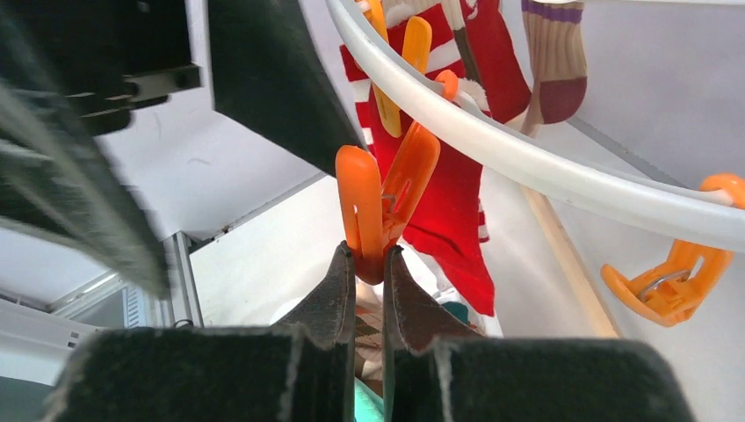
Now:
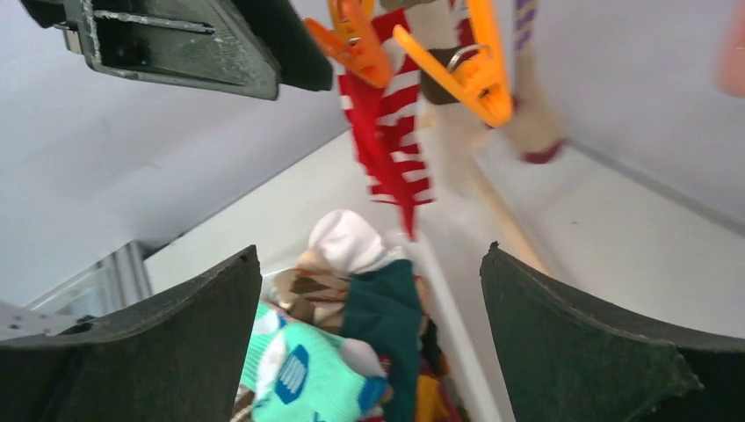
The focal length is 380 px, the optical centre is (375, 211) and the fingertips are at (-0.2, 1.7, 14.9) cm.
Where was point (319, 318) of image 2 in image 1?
[366, 372]
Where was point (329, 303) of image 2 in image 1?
[375, 352]
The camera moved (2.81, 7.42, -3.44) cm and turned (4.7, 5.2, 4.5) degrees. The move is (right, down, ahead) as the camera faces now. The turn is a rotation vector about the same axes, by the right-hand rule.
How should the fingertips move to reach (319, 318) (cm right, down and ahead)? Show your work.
Match in image 1: (366, 372)
Lens distortion: small
With the camera's turn undone = (366, 372) rotated by (-4.7, -5.2, -4.5) degrees = (345, 413)
Shift in y = 413 - 318 = 95 px
Pixels from centre = 413 - 211 = 202 px
Depth = (focal length * move down - pixels from centre * move ahead) / shift = (380 * 7.42 - 202 * (-3.44)) / 95 = (2819.6 - (-694.88)) / 95 = 3514.48 / 95 = 37.0 cm
Right of the camera = (x - centre x) * depth / focal length = (319 - 375) * 37.0 / 380 = -5.5 cm
Down from the camera = (y - centre y) * depth / focal length = (318 - 211) * 37.0 / 380 = 10.4 cm
Offset = (right, down, depth) - fingertips = (-5.5, 10.4, 37.0) - (-0.2, 1.7, 14.9) = (-5.3, 8.7, 22.1) cm
Between the fingers? no
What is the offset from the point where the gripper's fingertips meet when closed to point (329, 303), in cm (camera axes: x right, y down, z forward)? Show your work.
Match in image 1: (375, 352)
Lens distortion: small
With the camera's turn undone = (375, 352) rotated by (-4.7, -5.2, -4.5) degrees = (353, 390)
Shift in y = 390 - 303 = 87 px
Pixels from centre = 390 - 211 = 179 px
Depth = (focal length * move down - pixels from centre * move ahead) / shift = (380 * 7.42 - 179 * (-3.44)) / 87 = (2819.6 - (-615.76)) / 87 = 3435.36 / 87 = 39.5 cm
Right of the camera = (x - centre x) * depth / focal length = (329 - 375) * 39.5 / 380 = -4.8 cm
Down from the camera = (y - centre y) * depth / focal length = (303 - 211) * 39.5 / 380 = 9.6 cm
Offset = (right, down, depth) - fingertips = (-4.8, 9.6, 39.5) - (-0.2, 1.7, 14.9) = (-4.6, 7.9, 24.6) cm
Between the fingers? no
